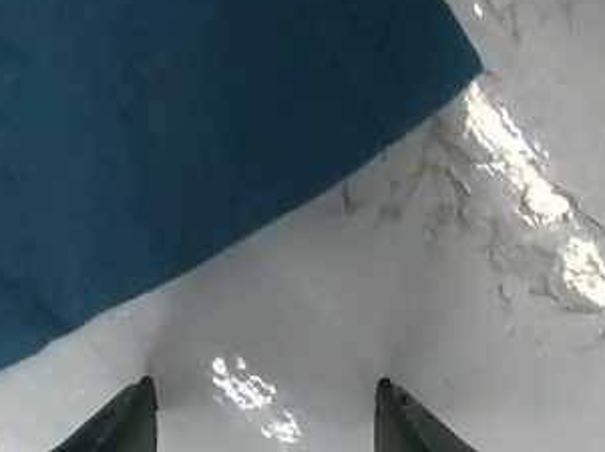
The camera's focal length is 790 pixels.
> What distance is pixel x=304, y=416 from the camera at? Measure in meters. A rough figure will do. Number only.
0.15
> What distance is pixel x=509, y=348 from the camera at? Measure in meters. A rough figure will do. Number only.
0.15
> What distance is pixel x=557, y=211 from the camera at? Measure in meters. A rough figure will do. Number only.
0.14
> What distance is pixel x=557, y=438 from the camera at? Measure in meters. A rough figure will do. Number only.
0.15
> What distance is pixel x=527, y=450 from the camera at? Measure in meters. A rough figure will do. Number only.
0.15
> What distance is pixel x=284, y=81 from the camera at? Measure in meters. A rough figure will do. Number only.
0.13
